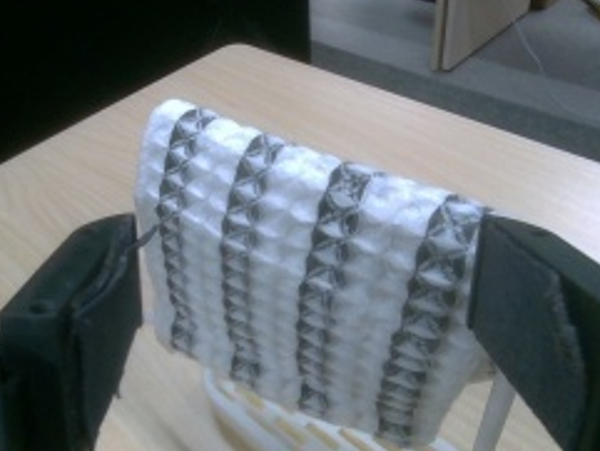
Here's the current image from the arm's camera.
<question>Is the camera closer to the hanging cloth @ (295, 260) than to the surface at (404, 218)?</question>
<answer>No</answer>
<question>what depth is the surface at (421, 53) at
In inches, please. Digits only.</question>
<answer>74.1</answer>
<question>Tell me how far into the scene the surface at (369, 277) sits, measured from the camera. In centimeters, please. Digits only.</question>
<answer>16.4</answer>
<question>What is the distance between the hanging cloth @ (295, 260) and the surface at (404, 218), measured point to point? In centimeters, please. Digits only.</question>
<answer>4.3</answer>
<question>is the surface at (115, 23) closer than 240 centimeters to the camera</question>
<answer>Yes</answer>
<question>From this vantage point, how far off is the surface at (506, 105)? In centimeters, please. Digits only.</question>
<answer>161.8</answer>
